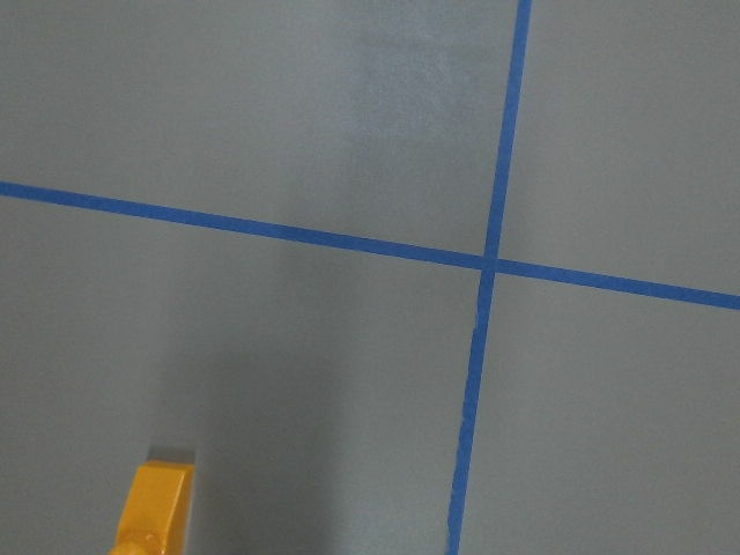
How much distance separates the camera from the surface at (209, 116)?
About 39.0 centimetres from the camera.
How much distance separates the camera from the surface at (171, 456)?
About 36.2 centimetres from the camera.
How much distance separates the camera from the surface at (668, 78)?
About 39.8 centimetres from the camera.
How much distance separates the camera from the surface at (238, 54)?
About 39.6 centimetres from the camera.
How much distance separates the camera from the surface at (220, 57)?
About 39.6 centimetres from the camera.
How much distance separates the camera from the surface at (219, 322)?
About 37.3 centimetres from the camera.
